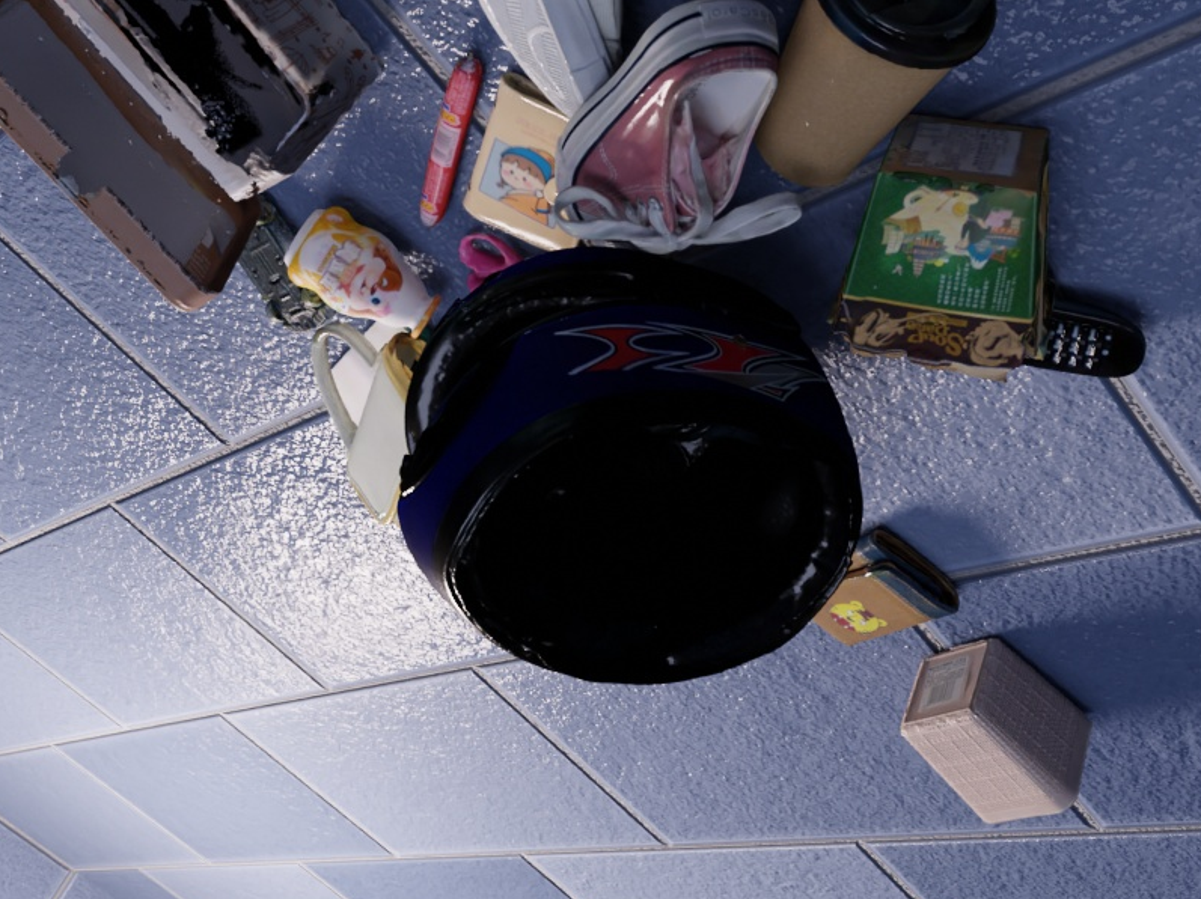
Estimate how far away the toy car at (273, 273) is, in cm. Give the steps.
Edges: (261, 197), (319, 326)
True size ≈ 10.4 cm
Apparent size = sqrt((319 - 261)^2 + (326 - 197)^2) = 141 px
Focal length ≈ 1380 px
Depth = focal length * true size / apparent size = 1380 * 10.4 / 141 = 101.8 cm
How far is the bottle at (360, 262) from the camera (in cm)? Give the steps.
Edges: (298, 232), (429, 319)
True size ≈ 11.1 cm
Apparent size = sqrt((429 - 298)^2 + (319 - 232)^2) = 157 px
Depth = focal length * true size / apparent size = 1380 * 11.1 / 157 = 97.6 cm
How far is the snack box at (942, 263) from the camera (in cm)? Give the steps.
Edges: (944, 117), (946, 368)
True size ≈ 13.4 cm
Apparent size = sqrt((946 - 944)^2 + (368 - 117)^2) = 251 px
Depth = focal length * true size / apparent size = 1380 * 13.4 / 251 = 73.7 cm
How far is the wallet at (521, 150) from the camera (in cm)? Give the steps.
Edges: (521, 73), (521, 239)
True size ≈ 10.4 cm
Apparent size = 239 - 73 = 166 px
Depth = focal length * true size / apparent size = 1380 * 10.4 / 166 = 86.5 cm
